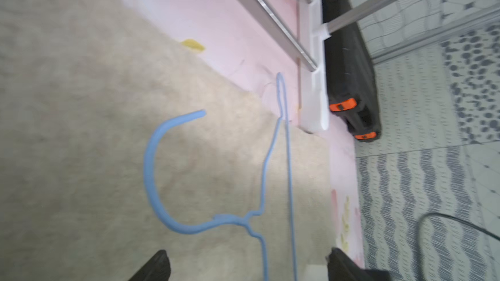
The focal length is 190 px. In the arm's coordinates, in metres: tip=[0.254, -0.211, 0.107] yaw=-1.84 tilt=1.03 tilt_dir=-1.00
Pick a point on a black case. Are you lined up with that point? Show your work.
Black case: pixel (349, 66)
Going straight down, the gripper lands at: (178, 240)
Error right in the image: about 0.341 m
Error up in the image: about 0.285 m
Image right, in the arm's axes = (cos(yaw), sin(yaw)) = (cos(-1.84), sin(-1.84)) = (-0.266, -0.964)
Image up, in the arm's axes = (-sin(yaw), cos(yaw)) = (0.964, -0.266)
Move = error right * image right + error up * image up = 0.341 * (-0.266, -0.964) + 0.285 * (0.964, -0.266) = (0.184, -0.405) m
Goal = tip + move = (0.254, -0.211) + (0.184, -0.405) = (0.438, -0.616) m
Length of the move = sqrt(0.184^2 + (-0.405)^2) = 0.445 m
Lined up (within 0.02 m)? 0.445 >= 0.02, so no
